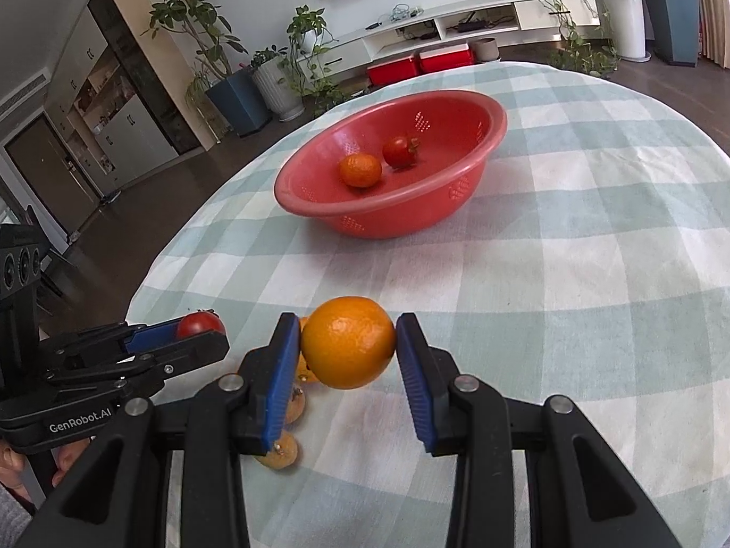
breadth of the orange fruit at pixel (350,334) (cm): 3
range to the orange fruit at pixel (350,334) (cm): 11
